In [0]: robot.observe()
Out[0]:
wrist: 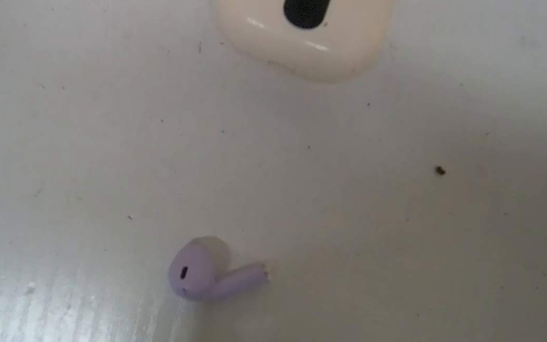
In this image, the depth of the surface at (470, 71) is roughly 5.6 in.
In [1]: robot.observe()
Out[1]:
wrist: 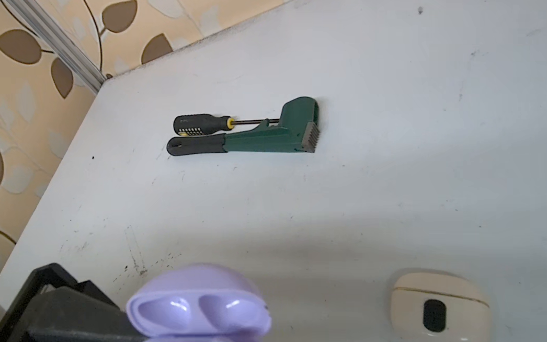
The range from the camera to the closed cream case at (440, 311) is 9.7 in.
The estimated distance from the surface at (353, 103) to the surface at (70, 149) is 22.2 in.
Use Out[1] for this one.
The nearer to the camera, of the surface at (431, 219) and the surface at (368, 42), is the surface at (431, 219).
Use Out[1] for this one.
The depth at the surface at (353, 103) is 16.1 in.
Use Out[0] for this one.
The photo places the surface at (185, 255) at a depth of 4.5 in.
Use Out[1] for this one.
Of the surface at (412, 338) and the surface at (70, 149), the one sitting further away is the surface at (70, 149).
